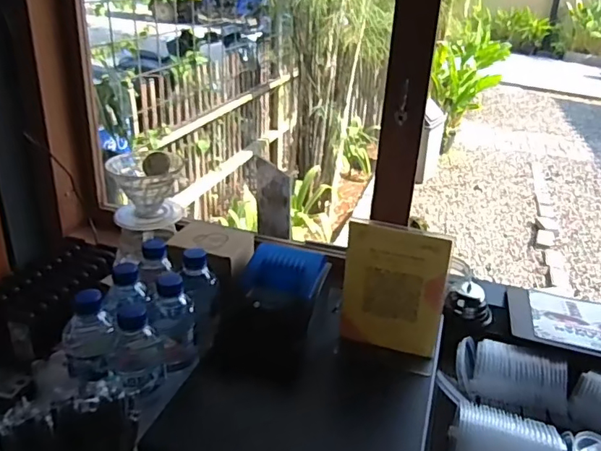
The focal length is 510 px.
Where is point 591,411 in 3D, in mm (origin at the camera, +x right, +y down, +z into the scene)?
(434, 276, 721)

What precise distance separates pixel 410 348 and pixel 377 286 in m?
0.110

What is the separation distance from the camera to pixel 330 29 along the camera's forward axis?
9.101 feet

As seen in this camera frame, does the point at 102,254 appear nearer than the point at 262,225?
Yes

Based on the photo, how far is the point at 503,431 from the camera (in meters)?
0.658

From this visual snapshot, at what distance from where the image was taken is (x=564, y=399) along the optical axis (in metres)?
0.740

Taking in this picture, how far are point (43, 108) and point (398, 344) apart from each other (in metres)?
0.758

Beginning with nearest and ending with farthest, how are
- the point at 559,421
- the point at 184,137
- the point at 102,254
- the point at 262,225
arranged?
the point at 559,421, the point at 102,254, the point at 262,225, the point at 184,137

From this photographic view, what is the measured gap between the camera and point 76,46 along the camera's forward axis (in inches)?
38.99

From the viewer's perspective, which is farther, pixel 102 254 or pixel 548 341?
pixel 102 254

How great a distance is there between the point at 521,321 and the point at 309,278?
1.266 feet

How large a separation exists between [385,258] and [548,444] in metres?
0.319

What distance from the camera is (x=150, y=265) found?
79.6 centimetres

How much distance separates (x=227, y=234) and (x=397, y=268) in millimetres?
297

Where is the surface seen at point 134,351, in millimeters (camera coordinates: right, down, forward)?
(-196, 152, 690)

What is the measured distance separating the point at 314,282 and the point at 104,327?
281 mm

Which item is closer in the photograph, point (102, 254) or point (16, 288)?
point (16, 288)

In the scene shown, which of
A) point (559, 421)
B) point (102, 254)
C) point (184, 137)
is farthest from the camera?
point (184, 137)

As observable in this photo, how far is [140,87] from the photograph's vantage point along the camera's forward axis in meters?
2.230

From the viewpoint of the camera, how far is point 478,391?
0.781 meters

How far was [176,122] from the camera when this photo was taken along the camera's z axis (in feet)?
8.230

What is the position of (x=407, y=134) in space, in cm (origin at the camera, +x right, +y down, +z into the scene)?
(18.9, -15.9, 85.0)

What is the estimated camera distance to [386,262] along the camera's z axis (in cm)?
72.9
